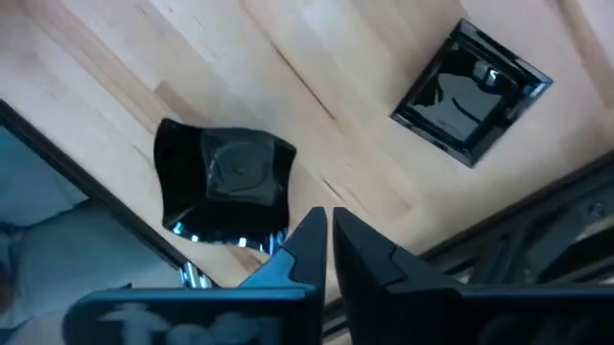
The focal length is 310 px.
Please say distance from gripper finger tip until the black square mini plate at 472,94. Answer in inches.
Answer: I'd put it at 4.8 in.
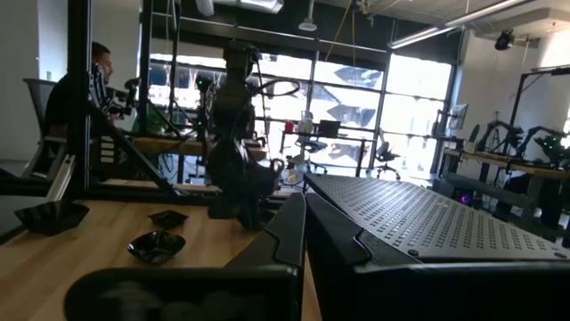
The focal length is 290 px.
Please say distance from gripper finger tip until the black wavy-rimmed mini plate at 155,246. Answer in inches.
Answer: I'd put it at 17.7 in.
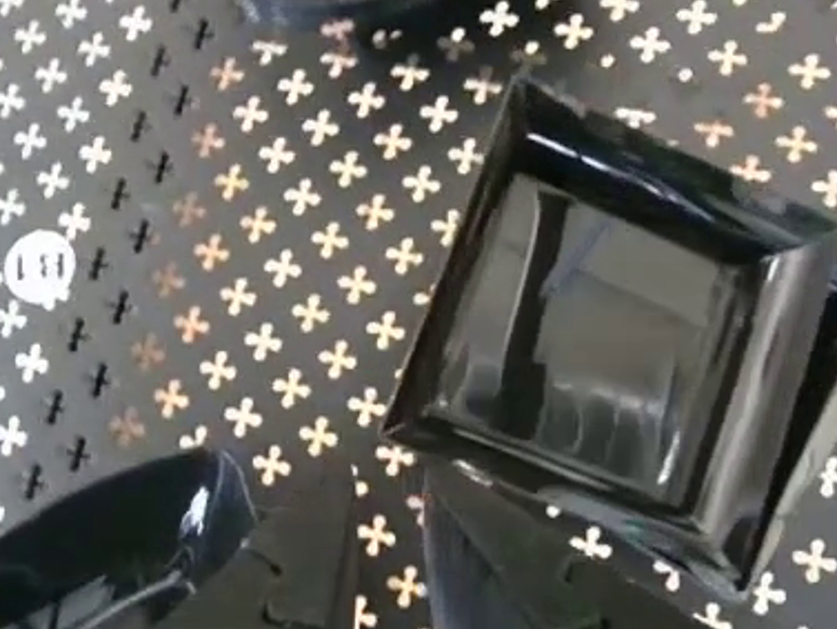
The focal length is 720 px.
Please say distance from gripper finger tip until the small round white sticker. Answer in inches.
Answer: I'd put it at 3.7 in.
